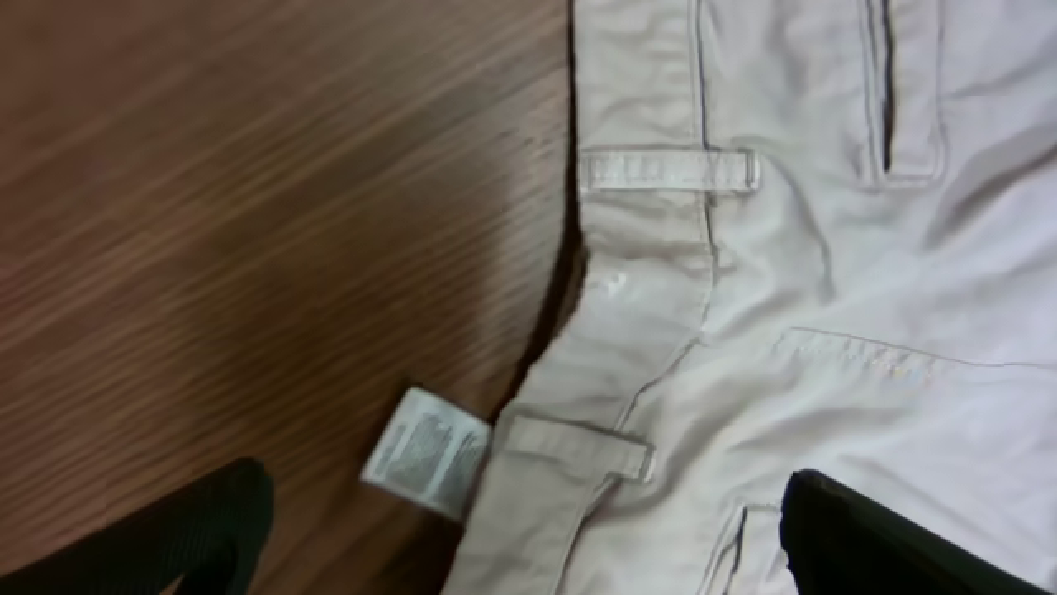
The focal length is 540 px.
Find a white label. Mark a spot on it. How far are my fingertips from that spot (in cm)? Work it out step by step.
Where the fingertips would meet: at (526, 489), depth ≈ 9.5 cm
White label: at (426, 450), depth ≈ 19.2 cm
Forward = object depth - fingertip depth = 19.2 - 9.5 = 9.7 cm
Right of the fingertips ≈ -3.7 cm
Down from the fingertips ≈ 2.0 cm
Distance = √(forward² + right² + down²) = √(9.7² + (-3.7)² + 2.0²) = 10.6 cm
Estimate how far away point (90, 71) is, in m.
0.163
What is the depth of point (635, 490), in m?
0.202
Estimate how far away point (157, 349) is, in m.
0.178
